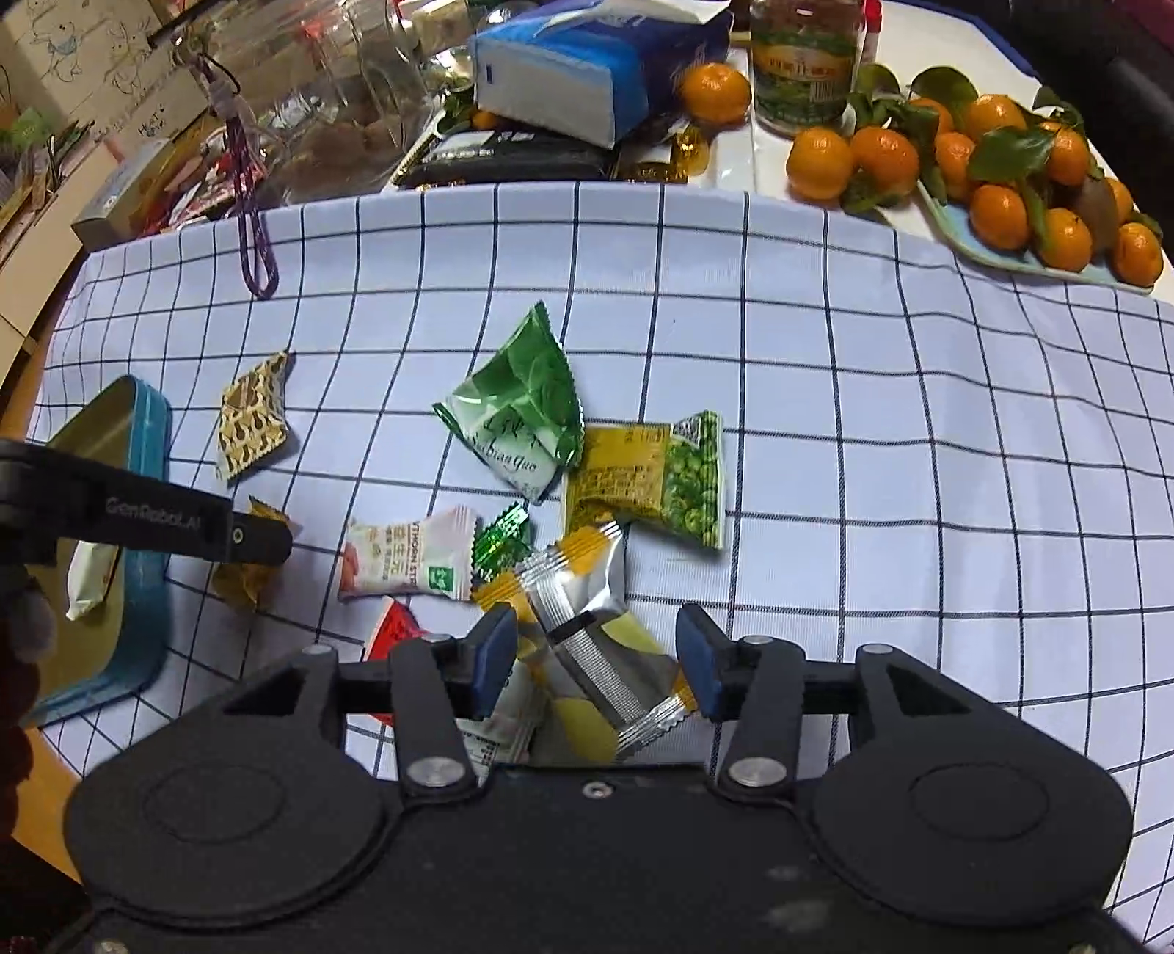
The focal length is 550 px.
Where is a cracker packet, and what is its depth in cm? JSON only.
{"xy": [515, 412], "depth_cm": 19.9}
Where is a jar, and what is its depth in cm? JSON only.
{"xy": [805, 44], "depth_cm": 22.6}
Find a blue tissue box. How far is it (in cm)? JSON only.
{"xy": [588, 81], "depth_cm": 23.2}
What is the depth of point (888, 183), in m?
0.24
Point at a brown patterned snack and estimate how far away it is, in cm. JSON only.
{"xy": [250, 428], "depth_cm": 23.7}
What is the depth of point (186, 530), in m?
0.12
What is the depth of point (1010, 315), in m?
0.22
